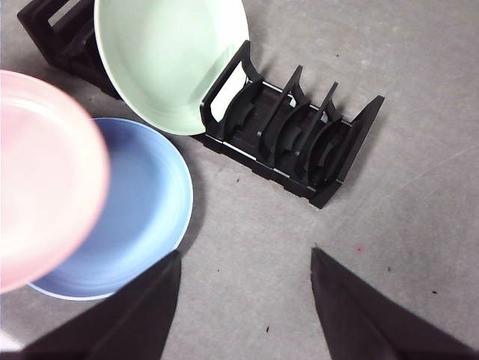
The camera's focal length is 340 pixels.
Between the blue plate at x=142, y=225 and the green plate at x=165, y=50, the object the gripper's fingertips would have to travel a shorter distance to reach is the blue plate.
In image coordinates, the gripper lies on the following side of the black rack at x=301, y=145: left.
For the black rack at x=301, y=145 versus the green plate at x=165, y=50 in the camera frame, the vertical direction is down.
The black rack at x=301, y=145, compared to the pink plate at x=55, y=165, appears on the right side in the image.
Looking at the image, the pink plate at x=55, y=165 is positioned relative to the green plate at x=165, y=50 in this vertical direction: down.
